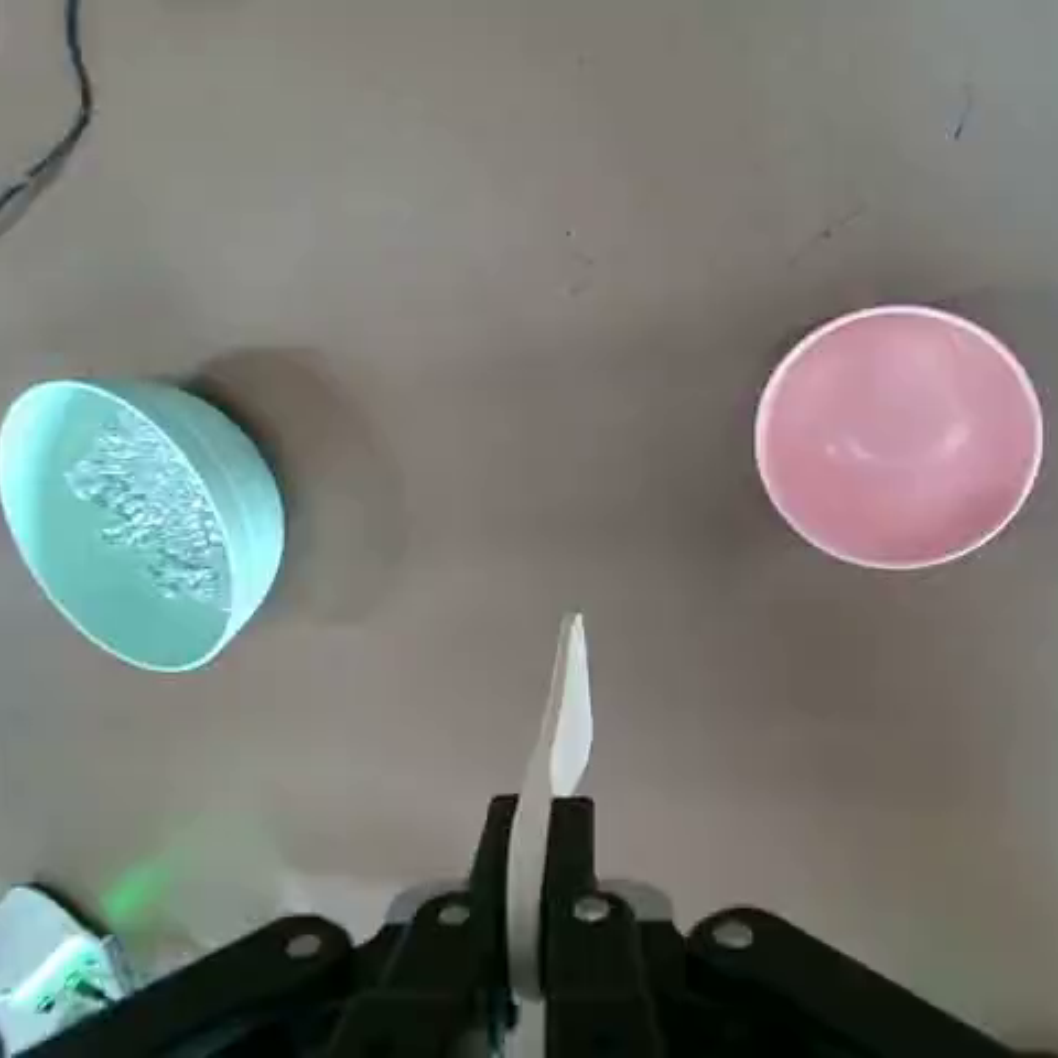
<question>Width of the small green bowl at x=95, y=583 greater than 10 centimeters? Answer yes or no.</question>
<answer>Yes</answer>
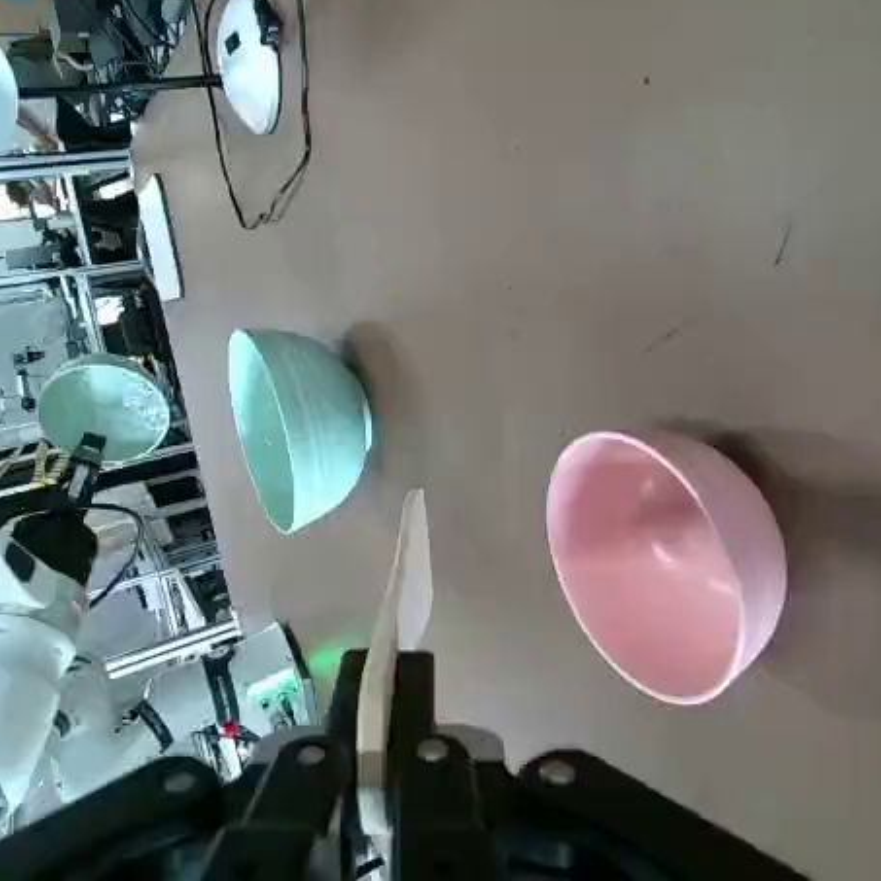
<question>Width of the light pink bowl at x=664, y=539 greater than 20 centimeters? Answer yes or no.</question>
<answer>No</answer>
